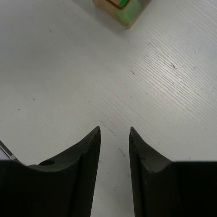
Prompt: what's the forward distance to the tan-orange box near <122, 9> from the fingertips along the approach axis
Response: About 5.8 inches.

Prompt: Tell me the sideways distance I'd have to cover to line up with the tan-orange box near <122, 9>.
Response: Right 0.2 inches.

